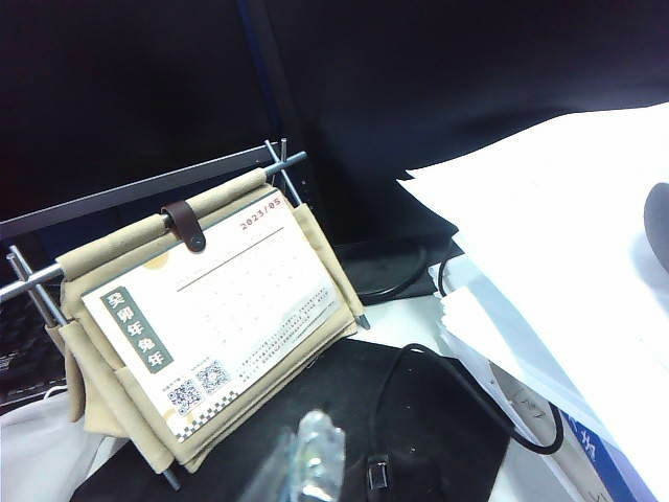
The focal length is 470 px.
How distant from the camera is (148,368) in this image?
12.27 inches

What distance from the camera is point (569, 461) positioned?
237 millimetres

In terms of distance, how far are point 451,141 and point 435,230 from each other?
4.01 inches

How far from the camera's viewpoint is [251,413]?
35.0 cm

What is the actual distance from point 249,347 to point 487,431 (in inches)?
6.81

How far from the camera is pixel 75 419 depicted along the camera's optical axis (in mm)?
341

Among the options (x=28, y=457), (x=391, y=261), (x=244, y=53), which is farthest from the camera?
(x=391, y=261)

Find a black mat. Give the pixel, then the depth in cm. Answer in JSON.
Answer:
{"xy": [418, 419], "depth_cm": 31.4}

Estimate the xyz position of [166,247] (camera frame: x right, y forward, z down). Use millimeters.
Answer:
(-123, 336, -2)

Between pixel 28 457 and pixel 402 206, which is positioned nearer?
pixel 28 457

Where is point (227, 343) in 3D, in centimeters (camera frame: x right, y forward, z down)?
(-8.2, 34.3, 6.8)

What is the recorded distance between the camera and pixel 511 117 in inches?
15.88

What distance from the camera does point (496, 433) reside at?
0.955 ft

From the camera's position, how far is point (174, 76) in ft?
1.388

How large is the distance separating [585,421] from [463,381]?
0.497 feet

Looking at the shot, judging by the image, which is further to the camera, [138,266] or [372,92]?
[372,92]

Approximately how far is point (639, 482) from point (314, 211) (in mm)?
365

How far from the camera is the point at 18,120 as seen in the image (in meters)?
0.401
